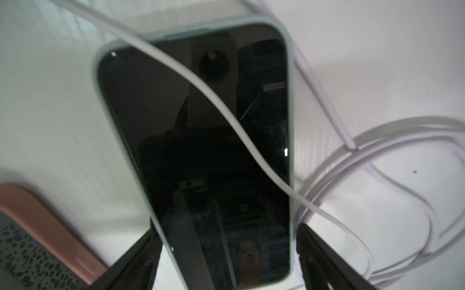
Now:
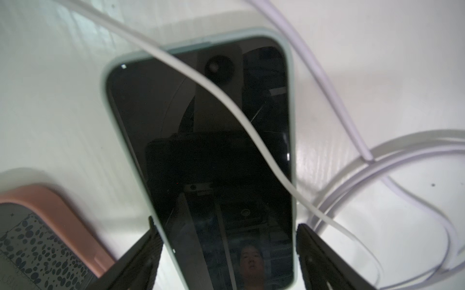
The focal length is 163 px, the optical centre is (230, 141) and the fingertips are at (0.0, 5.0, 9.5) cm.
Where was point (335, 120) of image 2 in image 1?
[320, 110]
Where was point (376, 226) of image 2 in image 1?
[363, 213]
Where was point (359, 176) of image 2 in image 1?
[343, 165]
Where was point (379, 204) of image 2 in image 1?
[363, 191]
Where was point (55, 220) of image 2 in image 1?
[31, 223]
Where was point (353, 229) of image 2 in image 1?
[340, 217]
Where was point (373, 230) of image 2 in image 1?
[359, 218]
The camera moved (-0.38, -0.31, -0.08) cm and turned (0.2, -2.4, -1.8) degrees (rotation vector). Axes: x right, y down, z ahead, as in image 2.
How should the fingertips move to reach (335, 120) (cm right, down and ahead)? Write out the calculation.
In image 1: (320, 110)
Lens distortion: small
Corrected for the turn = (320, 110) rotated by (-0.2, 2.4, 1.8) degrees = (330, 113)
Shift in y = 113 - 120 = -7 px, too small to triangulate
Depth ≈ 7.7 cm
Right of the camera = (x - centre x) × depth / focal length = (335 - 230) × 7.7 / 163 = 5.0 cm
Down from the camera = (y - centre y) × depth / focal length = (120 - 141) × 7.7 / 163 = -1.0 cm
Offset = (right, down, depth) - fingertips = (5.0, -1.0, 7.7) - (0.0, 5.0, 9.5) = (5.0, -6.0, -1.8) cm
Between the fingers? no
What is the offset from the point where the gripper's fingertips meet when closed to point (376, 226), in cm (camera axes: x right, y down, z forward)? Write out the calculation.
In image 1: (363, 213)
Lens distortion: small
Corrected for the turn = (363, 213) rotated by (-0.2, 2.4, 1.8) degrees = (373, 221)
Shift in y = 221 - 226 = -5 px, too small to triangulate
Depth ≈ 10.4 cm
Right of the camera ≈ 9.4 cm
Down from the camera ≈ 5.1 cm
Offset = (right, down, depth) - fingertips = (9.4, 5.1, 10.4) - (0.0, 5.0, 9.5) = (9.4, 0.1, 0.9) cm
Between the fingers? no
